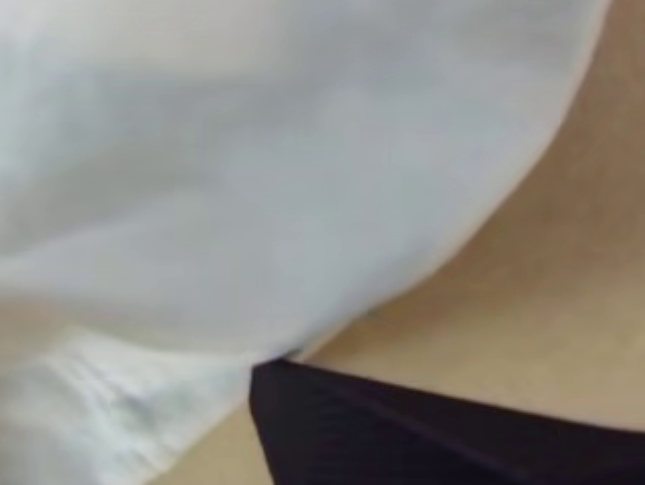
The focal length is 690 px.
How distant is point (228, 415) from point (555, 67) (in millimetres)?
76

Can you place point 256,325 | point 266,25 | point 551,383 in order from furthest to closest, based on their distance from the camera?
point 551,383 → point 256,325 → point 266,25

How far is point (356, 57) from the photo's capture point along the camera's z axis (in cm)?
8.7

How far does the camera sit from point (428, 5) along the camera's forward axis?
83 millimetres

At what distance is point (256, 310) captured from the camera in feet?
0.341

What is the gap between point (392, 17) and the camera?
0.276 feet

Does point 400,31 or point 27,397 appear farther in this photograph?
point 27,397

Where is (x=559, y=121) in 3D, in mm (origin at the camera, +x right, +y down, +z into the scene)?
(36, -17, 97)

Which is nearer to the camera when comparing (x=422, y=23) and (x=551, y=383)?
(x=422, y=23)

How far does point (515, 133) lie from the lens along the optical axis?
93 millimetres

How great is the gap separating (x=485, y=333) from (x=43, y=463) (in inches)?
3.25

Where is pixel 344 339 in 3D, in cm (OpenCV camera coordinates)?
(0.4, 1.5, 11.0)

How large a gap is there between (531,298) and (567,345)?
0.053ft

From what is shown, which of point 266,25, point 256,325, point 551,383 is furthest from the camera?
point 551,383

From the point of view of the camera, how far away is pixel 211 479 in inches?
5.42

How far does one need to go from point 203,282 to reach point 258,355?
0.63 inches

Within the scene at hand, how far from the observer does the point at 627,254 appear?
117mm

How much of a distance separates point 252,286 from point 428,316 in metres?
0.033

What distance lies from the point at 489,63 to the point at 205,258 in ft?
0.158

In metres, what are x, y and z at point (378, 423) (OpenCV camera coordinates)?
(0.007, 0.019, 0.073)

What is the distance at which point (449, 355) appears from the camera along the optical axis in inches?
4.88

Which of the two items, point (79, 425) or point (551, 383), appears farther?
point (551, 383)

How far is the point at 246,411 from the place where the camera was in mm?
115
